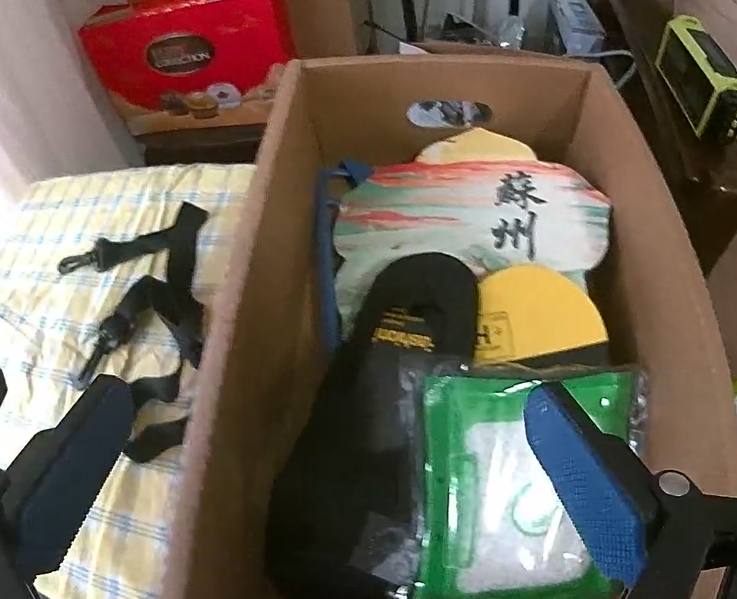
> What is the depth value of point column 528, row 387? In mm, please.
About 232mm from the camera.
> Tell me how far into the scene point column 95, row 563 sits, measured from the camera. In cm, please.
About 24.4cm.
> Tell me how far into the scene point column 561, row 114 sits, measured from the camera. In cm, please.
Around 33.5cm.
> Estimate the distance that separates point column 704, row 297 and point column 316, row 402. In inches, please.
Estimated: 8.6in.
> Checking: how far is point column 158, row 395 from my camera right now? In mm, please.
The depth is 302mm.
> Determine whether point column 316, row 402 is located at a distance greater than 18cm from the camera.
Yes.
